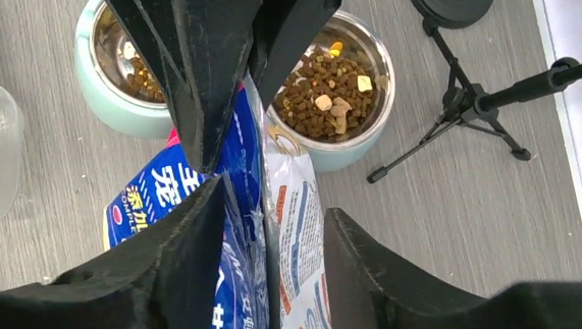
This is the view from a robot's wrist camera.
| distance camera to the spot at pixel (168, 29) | 12.3cm |
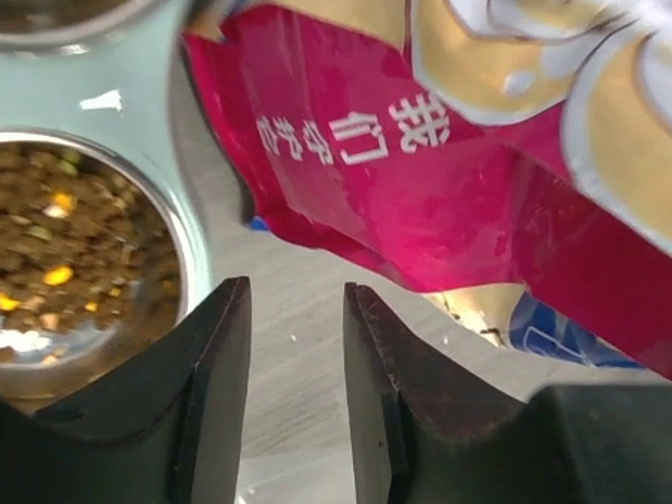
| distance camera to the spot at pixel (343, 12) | 15.8cm |
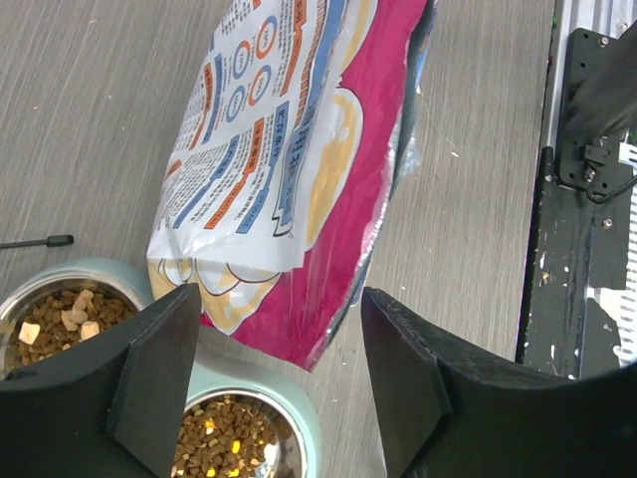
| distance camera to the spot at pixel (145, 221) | 39.9cm |
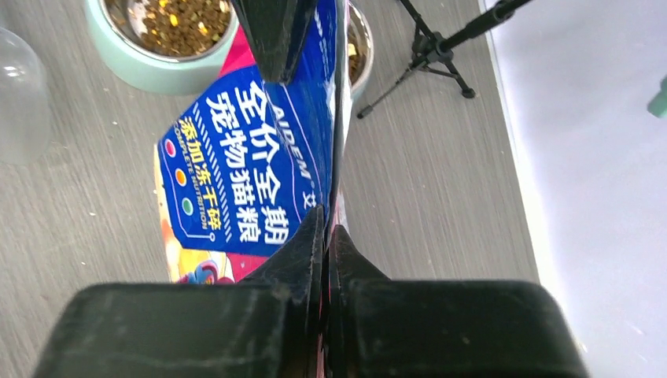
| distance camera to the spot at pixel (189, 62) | 32.9cm |
